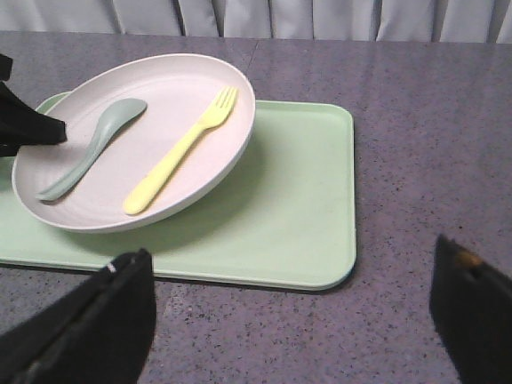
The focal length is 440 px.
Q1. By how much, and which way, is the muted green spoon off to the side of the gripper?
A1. Left 18 cm

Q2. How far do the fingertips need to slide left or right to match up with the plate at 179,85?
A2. Left 12 cm

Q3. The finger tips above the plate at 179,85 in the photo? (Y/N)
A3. N

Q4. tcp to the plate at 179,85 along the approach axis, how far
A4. Roughly 40 cm

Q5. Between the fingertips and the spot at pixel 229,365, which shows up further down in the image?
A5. The spot at pixel 229,365

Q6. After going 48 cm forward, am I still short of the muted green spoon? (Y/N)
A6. N

